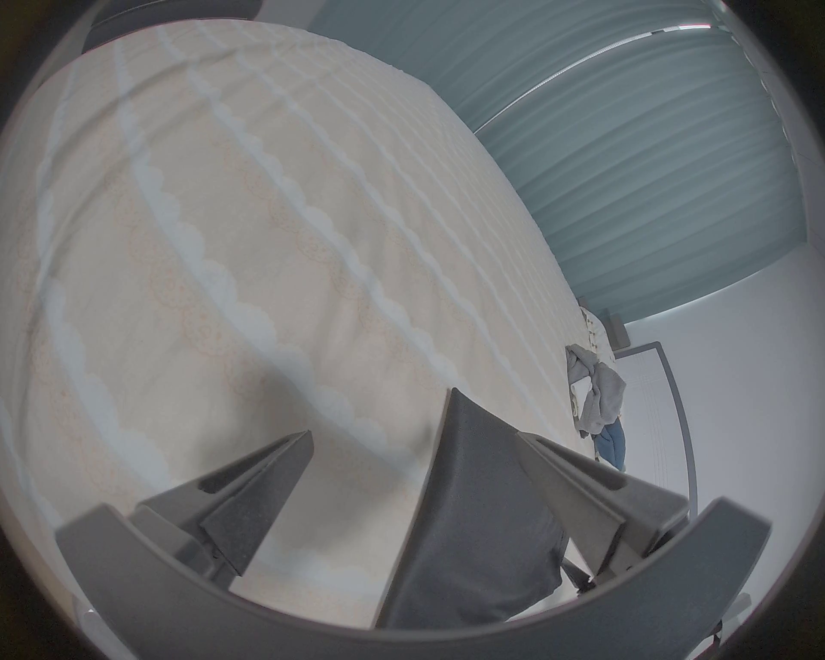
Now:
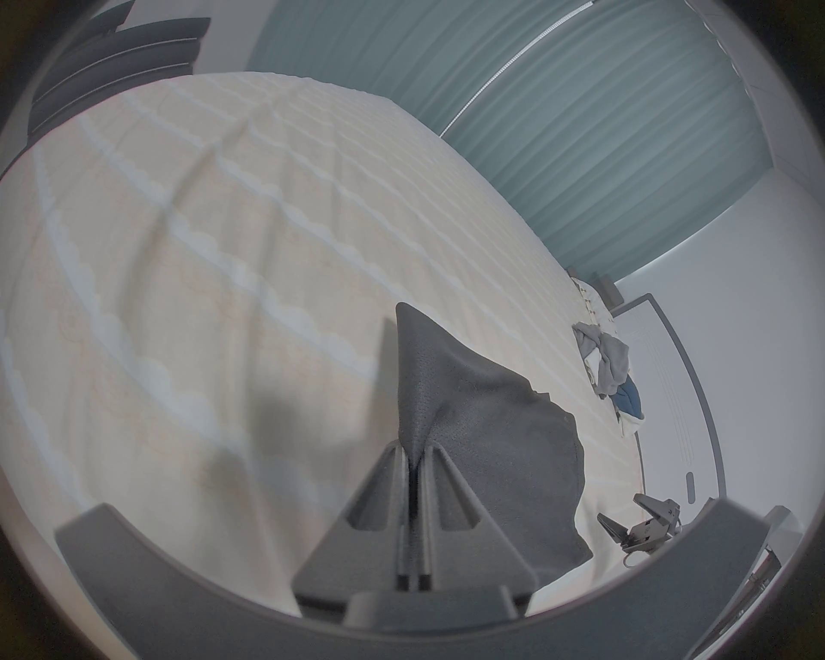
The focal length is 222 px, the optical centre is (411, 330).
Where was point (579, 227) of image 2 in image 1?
[599, 257]
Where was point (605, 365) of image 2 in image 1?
[594, 398]
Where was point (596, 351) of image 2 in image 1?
[587, 379]
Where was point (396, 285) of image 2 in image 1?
[287, 180]
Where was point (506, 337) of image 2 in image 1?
[450, 302]
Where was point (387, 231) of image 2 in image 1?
[318, 142]
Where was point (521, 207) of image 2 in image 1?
[543, 223]
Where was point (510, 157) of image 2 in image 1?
[541, 169]
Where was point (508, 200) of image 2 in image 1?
[531, 213]
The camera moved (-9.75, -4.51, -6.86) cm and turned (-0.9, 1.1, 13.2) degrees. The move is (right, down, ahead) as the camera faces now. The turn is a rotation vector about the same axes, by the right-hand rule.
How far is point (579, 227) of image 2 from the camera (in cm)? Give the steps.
In image 1: (599, 257)
Lens distortion: too large to triangulate
Depth by eye ≈ 121.6 cm
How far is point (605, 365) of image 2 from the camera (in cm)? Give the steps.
In image 1: (594, 398)
Lens distortion: too large to triangulate
Depth by eye ≈ 47.7 cm
